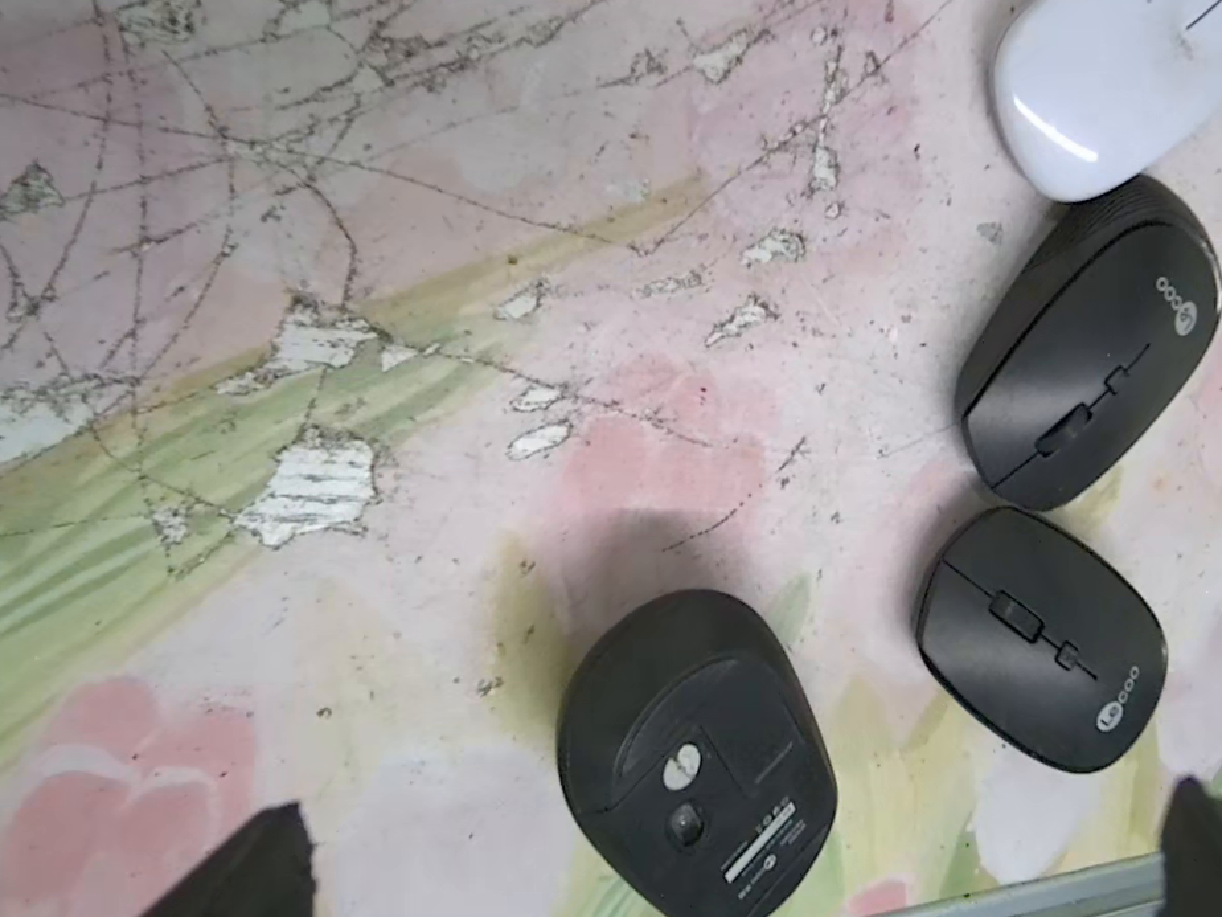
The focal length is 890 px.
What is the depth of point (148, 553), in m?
0.180
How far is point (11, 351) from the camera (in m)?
0.165
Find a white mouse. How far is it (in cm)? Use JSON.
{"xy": [1135, 46], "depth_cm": 23.7}
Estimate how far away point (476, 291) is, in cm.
19.9
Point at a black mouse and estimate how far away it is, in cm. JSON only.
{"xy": [1099, 332], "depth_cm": 24.5}
